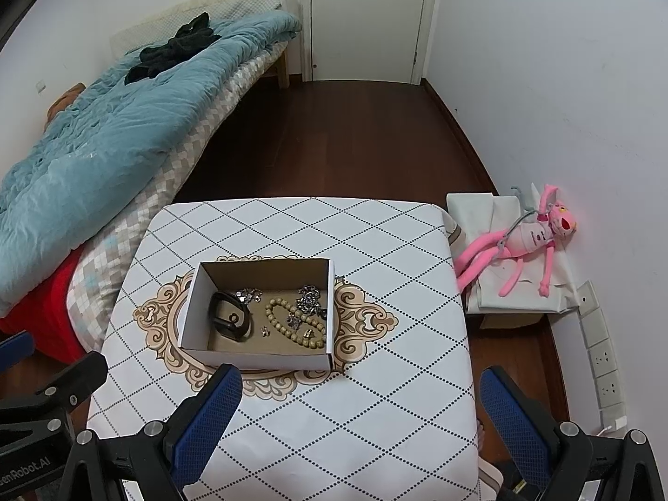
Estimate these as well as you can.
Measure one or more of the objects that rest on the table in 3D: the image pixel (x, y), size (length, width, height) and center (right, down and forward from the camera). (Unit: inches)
white cardboard box: [263, 348], [7.2, 5.2, 2.7], [-3.7, 3.1, 13.3] in

